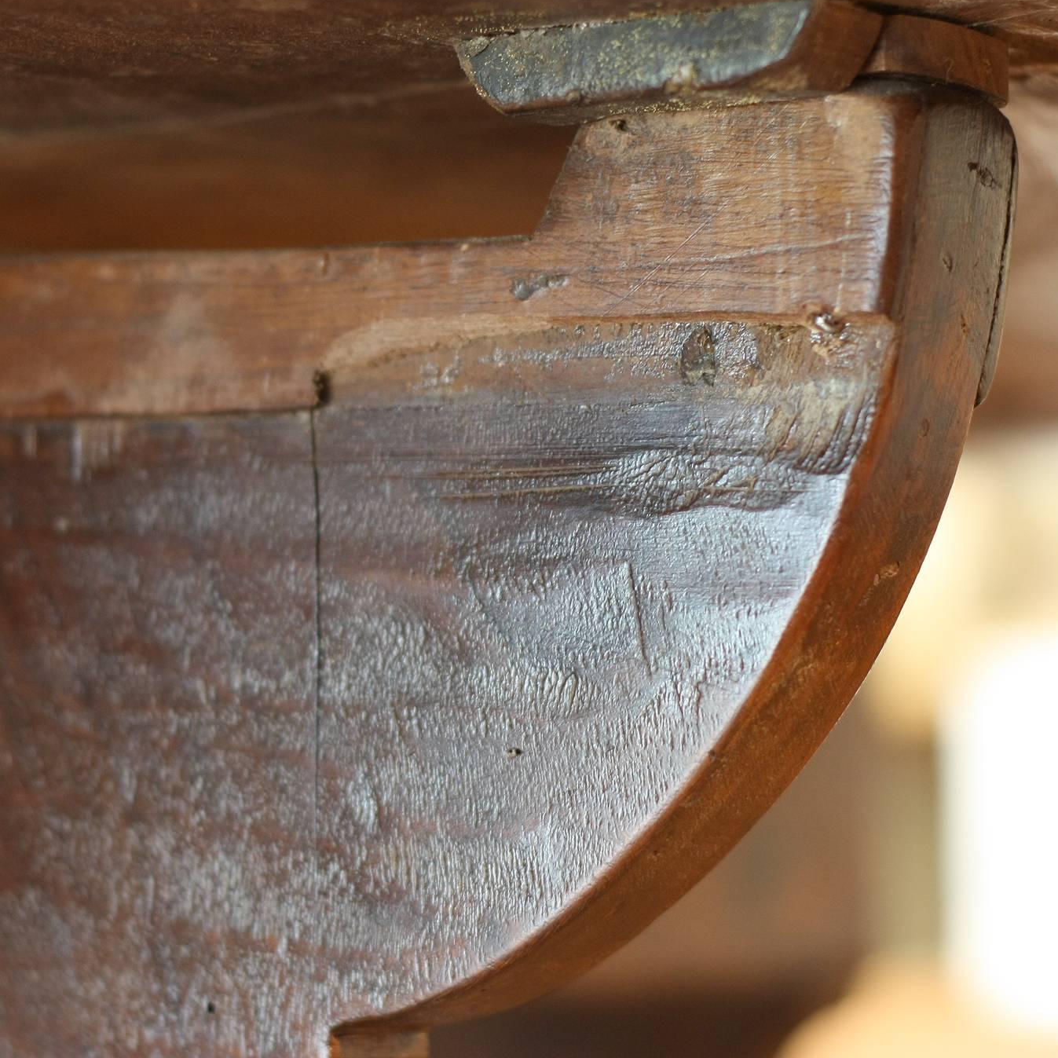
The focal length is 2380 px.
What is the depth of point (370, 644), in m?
0.370
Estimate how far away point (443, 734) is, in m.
0.363
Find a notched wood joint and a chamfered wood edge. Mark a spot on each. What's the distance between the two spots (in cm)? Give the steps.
Notched wood joint: at (722, 60), depth ≈ 31.8 cm
Chamfered wood edge: at (843, 567), depth ≈ 33.1 cm
Gap in the image plane ≈ 7.0 cm
Depth gap = 33.1 − 31.8 = 1.3 cm
Straight-line distance = √(gap in the image plane² + depth gap²) = √(7.0² + 1.3²) = 7.1 cm
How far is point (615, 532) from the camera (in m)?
0.348
